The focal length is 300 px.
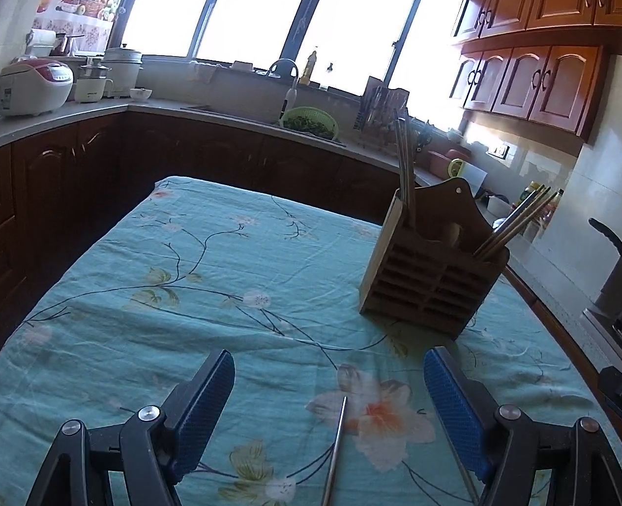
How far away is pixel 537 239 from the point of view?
0.97 meters

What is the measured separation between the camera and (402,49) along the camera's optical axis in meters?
1.67

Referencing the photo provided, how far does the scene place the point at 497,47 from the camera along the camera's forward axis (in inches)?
47.85

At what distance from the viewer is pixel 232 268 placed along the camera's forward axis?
1.242 feet

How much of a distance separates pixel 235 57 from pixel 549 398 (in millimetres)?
2219

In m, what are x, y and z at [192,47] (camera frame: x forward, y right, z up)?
(1.641, -0.823, 1.413)

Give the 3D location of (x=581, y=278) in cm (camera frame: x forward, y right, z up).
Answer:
(71.6, 89.0, -6.9)

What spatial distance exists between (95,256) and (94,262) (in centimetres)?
1.4

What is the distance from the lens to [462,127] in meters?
1.89

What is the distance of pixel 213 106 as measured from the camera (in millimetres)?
1762

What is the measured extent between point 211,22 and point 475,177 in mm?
1944

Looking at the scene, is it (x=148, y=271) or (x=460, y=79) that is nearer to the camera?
(x=148, y=271)

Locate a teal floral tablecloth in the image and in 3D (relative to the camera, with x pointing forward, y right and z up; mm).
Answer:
[186,288], at (321, -139, -38)

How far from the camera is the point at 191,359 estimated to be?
0.24 metres

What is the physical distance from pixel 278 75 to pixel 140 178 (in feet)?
3.43

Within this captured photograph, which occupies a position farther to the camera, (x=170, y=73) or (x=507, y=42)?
(x=170, y=73)

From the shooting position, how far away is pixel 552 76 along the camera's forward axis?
0.84 m

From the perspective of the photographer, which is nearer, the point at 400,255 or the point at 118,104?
the point at 400,255
